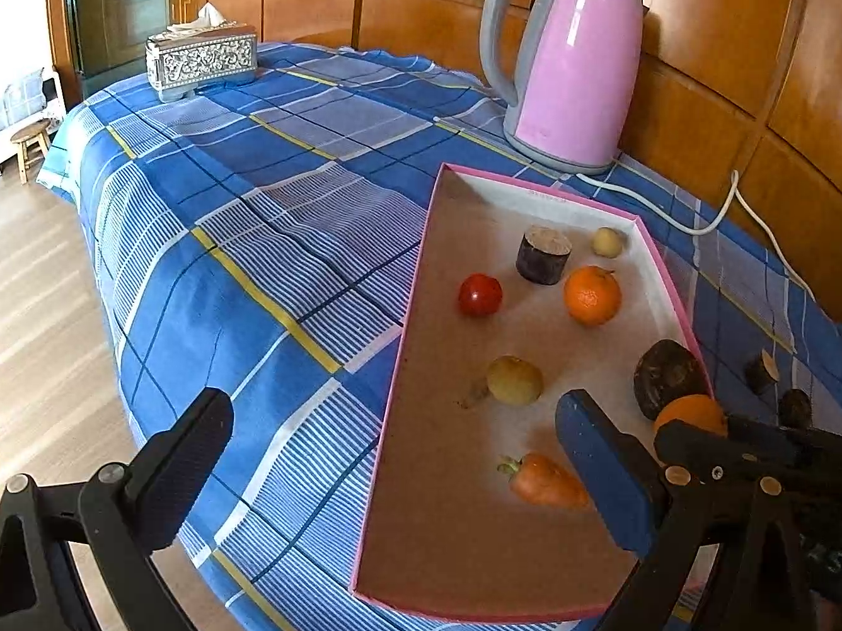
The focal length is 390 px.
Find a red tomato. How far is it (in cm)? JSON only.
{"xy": [482, 290], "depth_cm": 21.1}
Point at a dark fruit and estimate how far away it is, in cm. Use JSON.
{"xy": [667, 373], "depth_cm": 17.3}
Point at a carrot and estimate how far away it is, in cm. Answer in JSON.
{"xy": [538, 481], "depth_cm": 13.5}
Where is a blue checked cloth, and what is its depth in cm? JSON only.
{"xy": [251, 222], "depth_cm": 26.6}
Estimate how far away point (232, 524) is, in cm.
16.1
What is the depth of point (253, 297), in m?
0.218
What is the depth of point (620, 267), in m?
0.274
